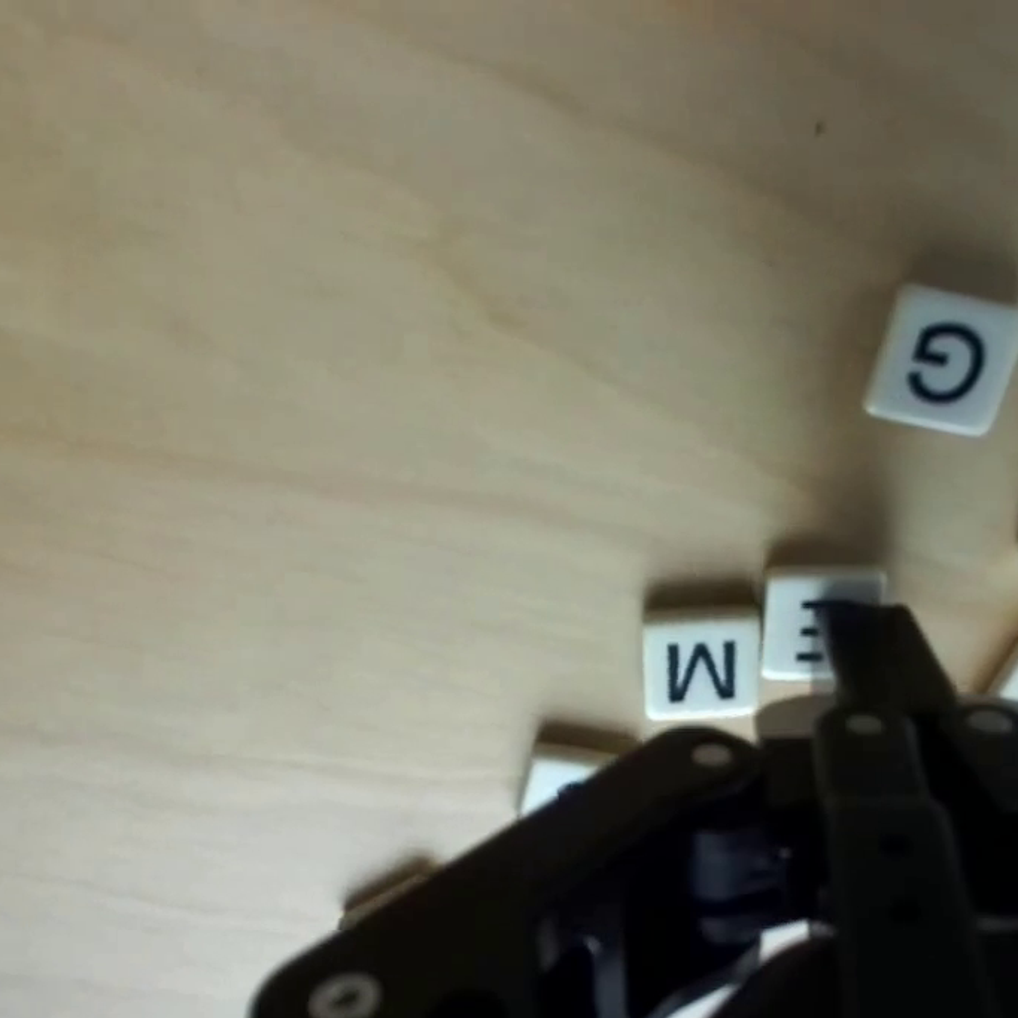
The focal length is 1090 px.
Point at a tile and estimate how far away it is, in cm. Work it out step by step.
Position in the image: (954, 337)
Edge pixels: (931, 428), (964, 295)
Apparent size = √((964 − 931)² + (428 − 295)²) = 137 px
Physical size ≈ 1.9 cm
Distance = focal length × physical size ÷ apparent size = 1090 × 1.9 ÷ 137 = 15.1 cm
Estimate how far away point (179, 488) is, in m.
0.154
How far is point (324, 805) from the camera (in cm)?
18.2
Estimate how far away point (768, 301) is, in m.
0.149
